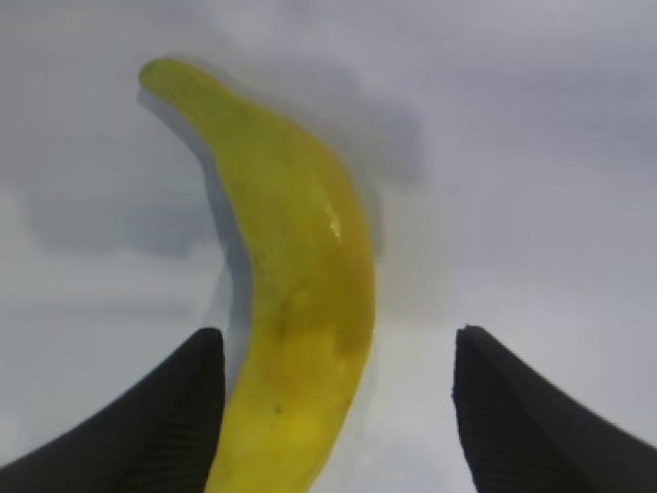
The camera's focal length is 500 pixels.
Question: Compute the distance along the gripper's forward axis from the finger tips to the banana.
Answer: 24 mm

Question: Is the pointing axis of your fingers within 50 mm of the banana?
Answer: Yes

